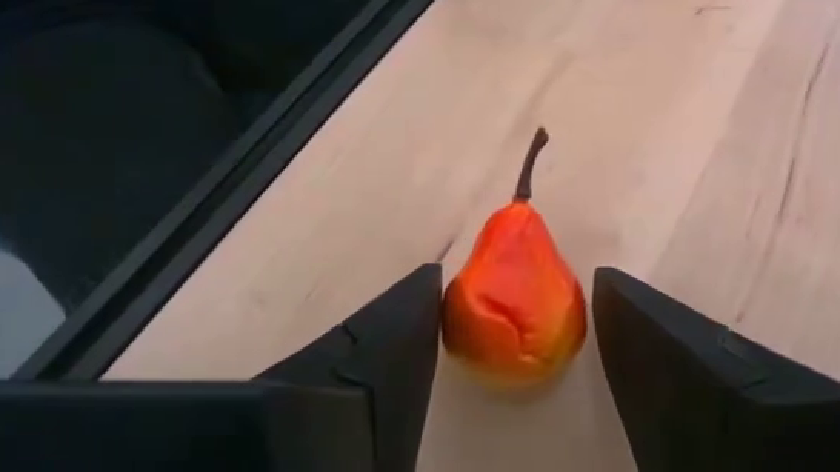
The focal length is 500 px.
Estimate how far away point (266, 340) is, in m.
0.126
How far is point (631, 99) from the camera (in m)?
0.150
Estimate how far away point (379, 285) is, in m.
0.130
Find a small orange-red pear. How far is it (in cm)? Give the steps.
Pixel: (513, 295)
Edges: (479, 235), (582, 294)
Span in pixels = √((582 − 479)² + (294 − 235)²) = 119 px
Real span ≈ 2.5 cm
Depth = focal length × real span / span in pixels = 500 × 2.5 / 119 = 10.5 cm
